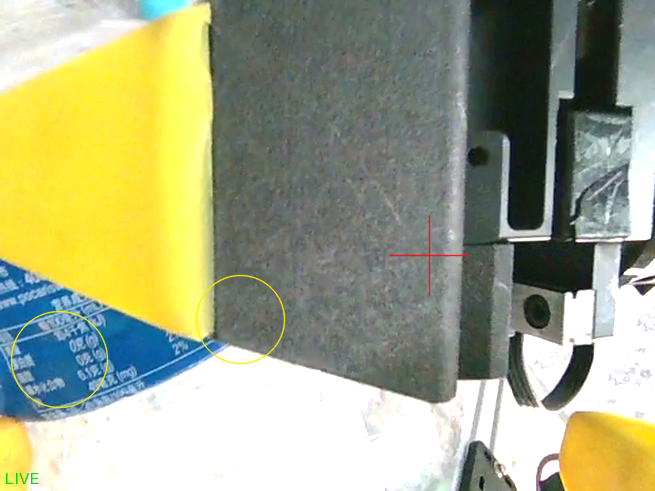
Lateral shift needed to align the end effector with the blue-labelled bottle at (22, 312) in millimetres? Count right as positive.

-42

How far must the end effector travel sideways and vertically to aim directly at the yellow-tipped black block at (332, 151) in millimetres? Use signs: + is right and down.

[+4, -57]

